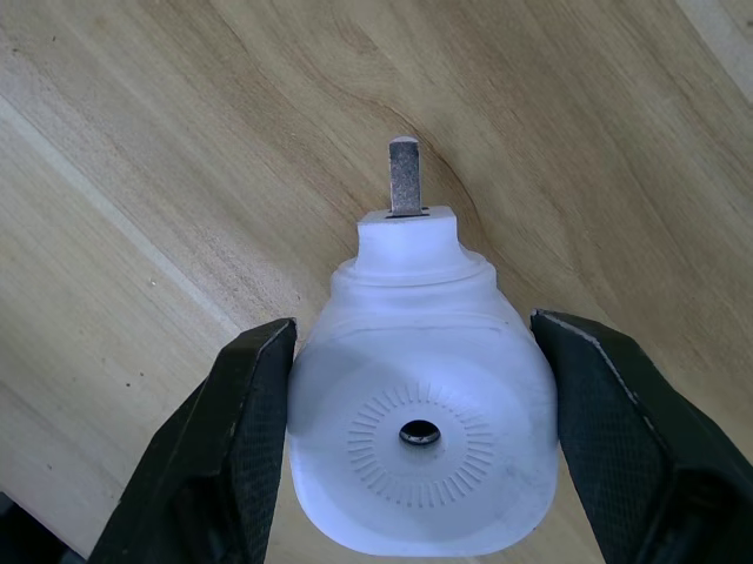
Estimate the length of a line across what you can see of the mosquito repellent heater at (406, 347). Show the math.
Real span: about 4.5 cm
Endpoints: (304, 347), (537, 347)
Apparent span = 537 - 304 = 233 px
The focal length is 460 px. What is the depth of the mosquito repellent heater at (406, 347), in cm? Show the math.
Depth = focal length * real span / apparent span = 460 * 4.5 / 233 = 8.9 cm
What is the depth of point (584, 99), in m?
0.109
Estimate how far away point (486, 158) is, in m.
0.114
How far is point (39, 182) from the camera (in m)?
0.122
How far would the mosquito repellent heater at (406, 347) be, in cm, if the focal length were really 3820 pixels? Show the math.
Depth = focal length * real span / apparent span = 3820 * 4.5 / 233 = 73.8 cm
